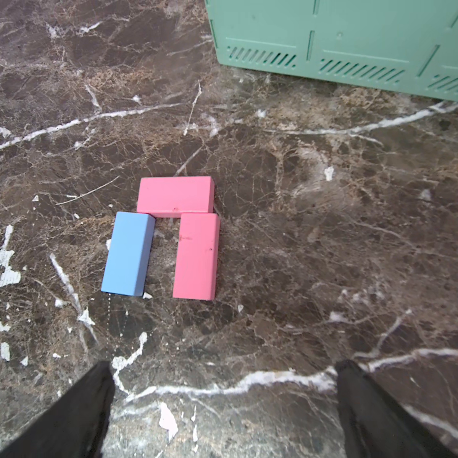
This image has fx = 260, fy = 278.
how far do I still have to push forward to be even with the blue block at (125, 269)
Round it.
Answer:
Roughly 10 centimeters.
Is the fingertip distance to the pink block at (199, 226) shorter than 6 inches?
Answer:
Yes.
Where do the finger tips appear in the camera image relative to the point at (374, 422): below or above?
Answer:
Above.
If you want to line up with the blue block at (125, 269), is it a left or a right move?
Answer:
Left.
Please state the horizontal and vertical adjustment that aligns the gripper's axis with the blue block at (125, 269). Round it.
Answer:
8 centimeters to the left / 3 centimeters down.
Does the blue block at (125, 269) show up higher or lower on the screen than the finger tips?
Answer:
Higher.
